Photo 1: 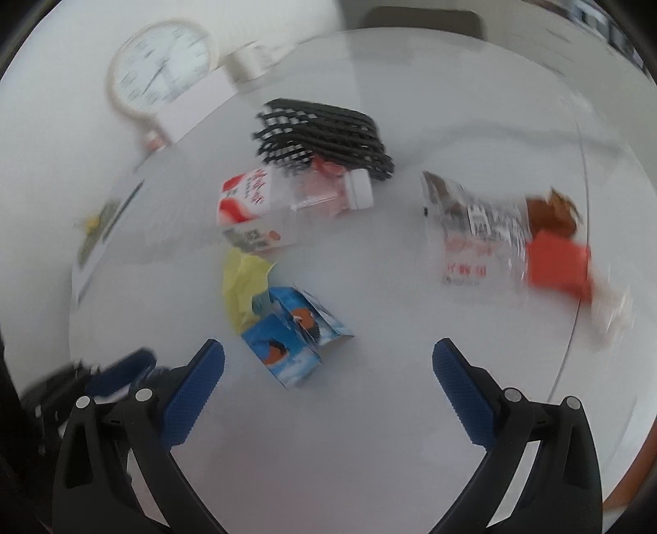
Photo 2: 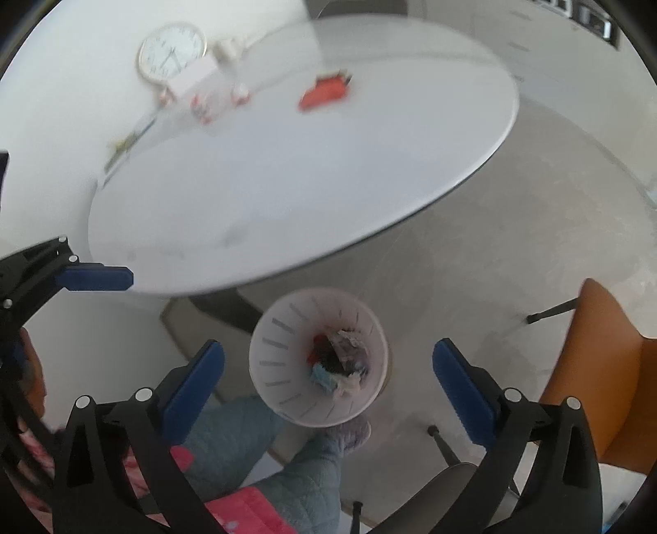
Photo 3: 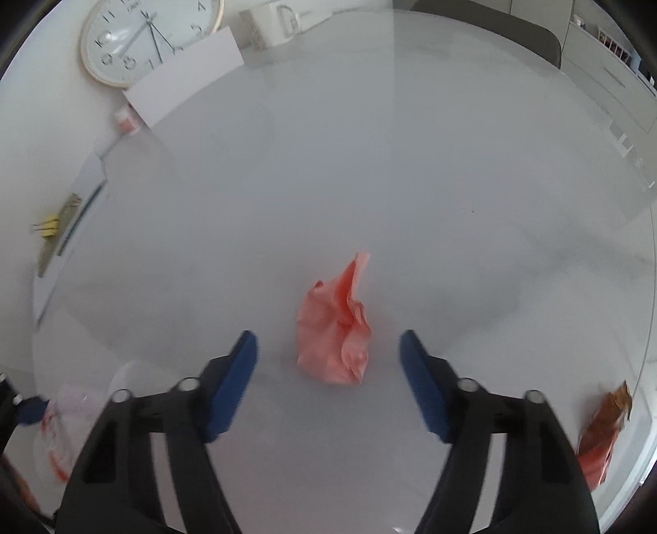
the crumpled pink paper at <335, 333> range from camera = 134 millimeters
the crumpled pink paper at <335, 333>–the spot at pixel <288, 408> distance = 54 millimeters
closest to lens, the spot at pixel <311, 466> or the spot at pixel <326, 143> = the spot at pixel <311, 466>
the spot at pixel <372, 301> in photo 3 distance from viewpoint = 146 millimeters
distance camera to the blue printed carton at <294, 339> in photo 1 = 166 millimeters
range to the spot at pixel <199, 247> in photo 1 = 253 millimeters
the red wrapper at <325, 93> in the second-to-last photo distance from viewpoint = 326 millimeters
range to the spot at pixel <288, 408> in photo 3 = 130 millimeters
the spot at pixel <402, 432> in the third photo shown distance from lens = 117 millimeters
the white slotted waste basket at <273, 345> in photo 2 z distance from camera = 510 millimeters
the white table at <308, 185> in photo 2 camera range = 276 millimeters
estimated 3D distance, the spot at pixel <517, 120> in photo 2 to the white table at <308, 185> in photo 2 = 1863 millimeters
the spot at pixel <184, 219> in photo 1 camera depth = 285 millimeters
